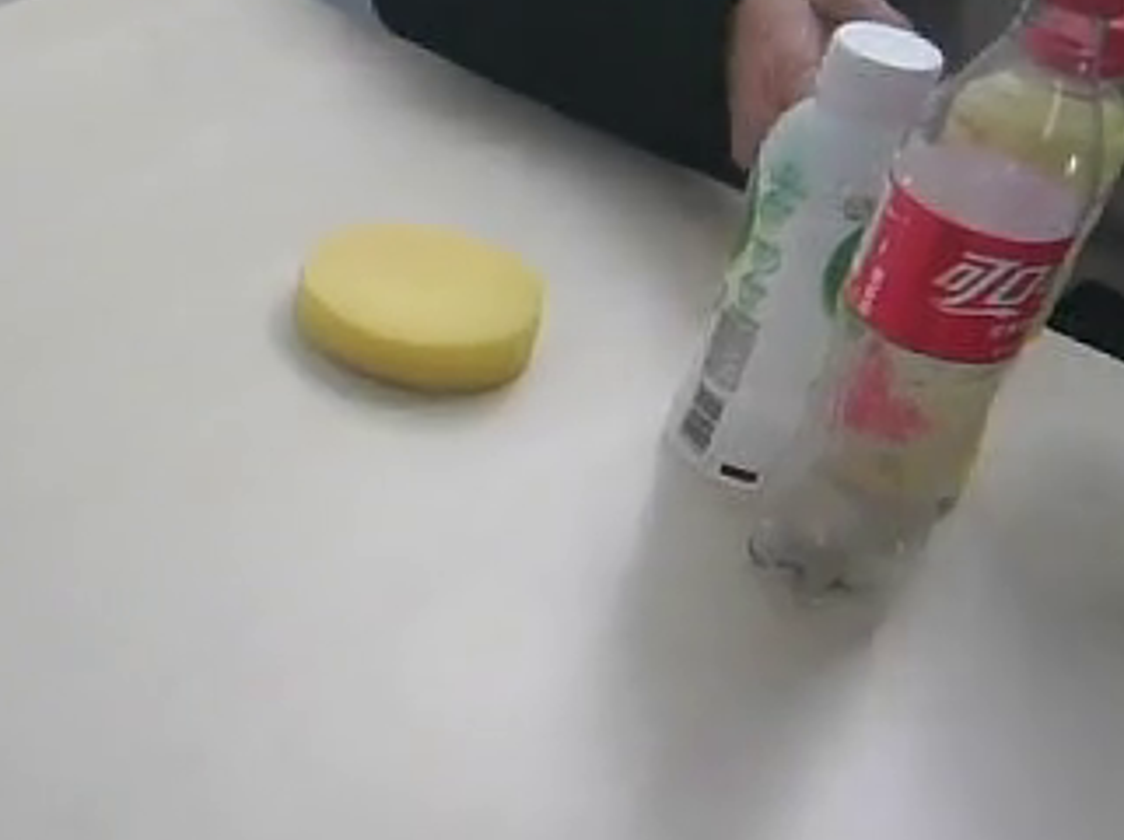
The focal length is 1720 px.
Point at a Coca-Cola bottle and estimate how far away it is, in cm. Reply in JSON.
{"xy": [989, 208], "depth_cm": 54.3}
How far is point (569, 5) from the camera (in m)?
0.898
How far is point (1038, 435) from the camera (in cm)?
77.3
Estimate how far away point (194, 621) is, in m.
0.580
